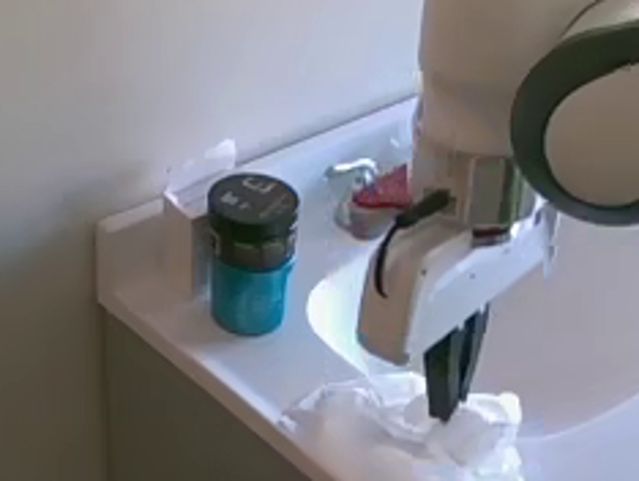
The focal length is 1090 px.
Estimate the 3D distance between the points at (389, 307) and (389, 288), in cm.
1.2
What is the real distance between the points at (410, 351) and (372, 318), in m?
0.032
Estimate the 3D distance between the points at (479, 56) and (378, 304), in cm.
15.5
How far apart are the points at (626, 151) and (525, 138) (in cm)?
5.5
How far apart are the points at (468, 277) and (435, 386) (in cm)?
10.6
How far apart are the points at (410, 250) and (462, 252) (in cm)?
4.9
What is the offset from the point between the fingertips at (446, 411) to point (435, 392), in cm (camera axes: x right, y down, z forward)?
-0.9, -1.4, -1.9
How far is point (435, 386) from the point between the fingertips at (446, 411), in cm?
3.0
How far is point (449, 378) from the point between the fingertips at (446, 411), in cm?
4.4
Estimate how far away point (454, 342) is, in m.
0.736
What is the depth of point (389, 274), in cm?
64.1
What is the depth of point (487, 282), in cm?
72.5
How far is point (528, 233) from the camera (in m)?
0.750
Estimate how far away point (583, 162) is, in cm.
52.9
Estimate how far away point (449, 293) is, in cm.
68.4
